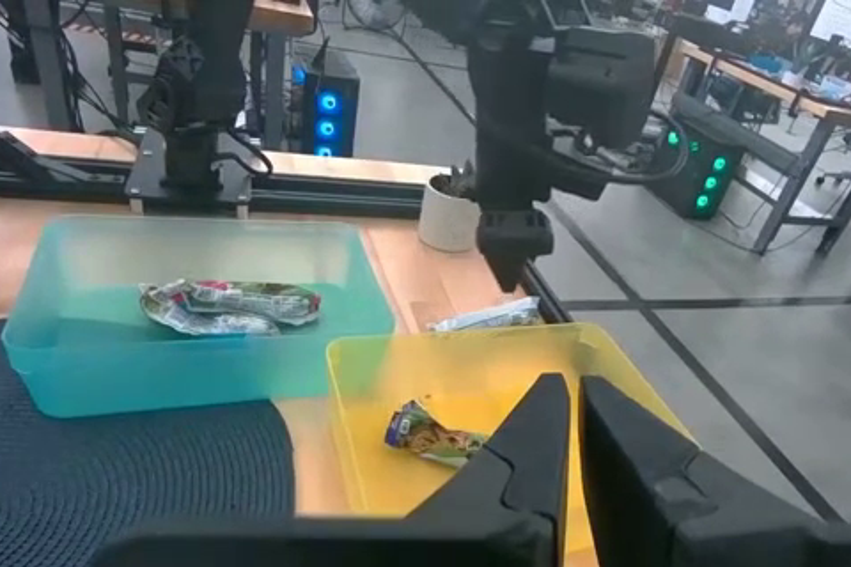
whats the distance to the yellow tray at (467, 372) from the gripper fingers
406 mm

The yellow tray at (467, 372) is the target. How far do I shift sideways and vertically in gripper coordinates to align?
51 mm to the left / 173 mm down

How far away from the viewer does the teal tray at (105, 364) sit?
378 mm

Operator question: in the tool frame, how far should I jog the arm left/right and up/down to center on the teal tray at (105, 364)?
283 mm to the left / 109 mm down

